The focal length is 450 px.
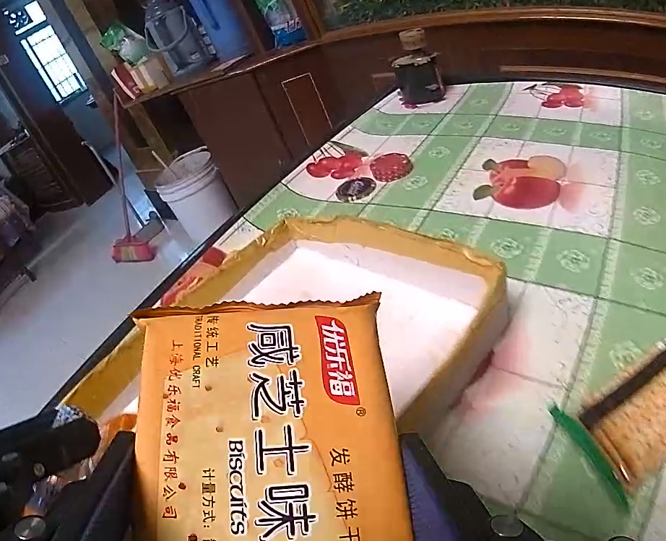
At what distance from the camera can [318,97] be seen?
4.690 feet

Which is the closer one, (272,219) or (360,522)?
(360,522)

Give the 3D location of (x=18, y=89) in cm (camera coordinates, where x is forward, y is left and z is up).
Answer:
(263.1, 235.4, 152.4)

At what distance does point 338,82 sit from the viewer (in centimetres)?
139.7

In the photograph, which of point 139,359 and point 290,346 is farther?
point 139,359

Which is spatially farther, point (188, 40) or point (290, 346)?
point (188, 40)

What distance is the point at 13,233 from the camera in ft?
8.810

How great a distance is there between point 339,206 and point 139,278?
74.10 inches

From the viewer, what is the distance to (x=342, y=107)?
1.465 metres

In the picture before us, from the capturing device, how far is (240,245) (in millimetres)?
382

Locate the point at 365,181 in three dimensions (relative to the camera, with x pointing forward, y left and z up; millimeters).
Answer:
(412, -31, 83)

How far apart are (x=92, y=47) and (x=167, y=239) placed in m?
1.099

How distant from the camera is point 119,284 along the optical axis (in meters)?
2.058

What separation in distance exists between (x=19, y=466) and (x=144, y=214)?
102.85 inches

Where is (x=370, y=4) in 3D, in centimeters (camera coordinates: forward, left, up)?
(118.8, -14.1, 81.4)

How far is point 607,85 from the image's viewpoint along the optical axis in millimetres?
438

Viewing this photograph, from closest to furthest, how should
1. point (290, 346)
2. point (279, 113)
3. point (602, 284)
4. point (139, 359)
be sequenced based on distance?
point (290, 346) → point (602, 284) → point (139, 359) → point (279, 113)

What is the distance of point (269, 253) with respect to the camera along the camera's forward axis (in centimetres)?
34.0

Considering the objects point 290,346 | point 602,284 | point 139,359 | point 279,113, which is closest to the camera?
point 290,346

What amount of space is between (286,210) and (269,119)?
1150 mm

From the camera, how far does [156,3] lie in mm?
1378

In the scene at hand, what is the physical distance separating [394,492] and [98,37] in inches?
86.50

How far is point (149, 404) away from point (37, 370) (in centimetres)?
213.4
